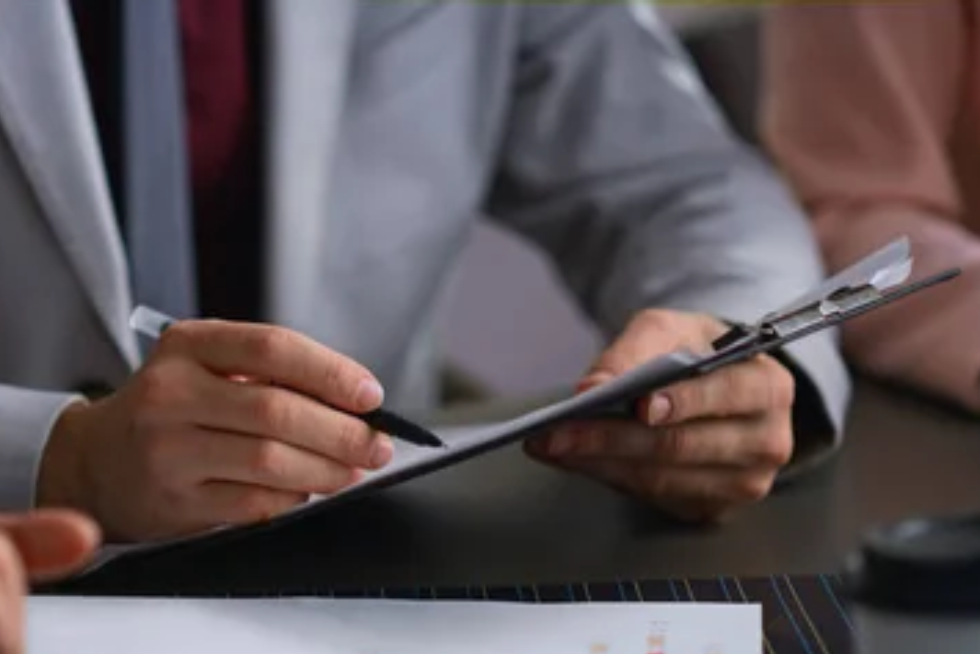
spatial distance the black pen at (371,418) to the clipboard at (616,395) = 0.10 m
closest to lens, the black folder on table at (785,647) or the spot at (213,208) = the black folder on table at (785,647)
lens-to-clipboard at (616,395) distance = 1.28 m
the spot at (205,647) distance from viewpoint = 1.21 m
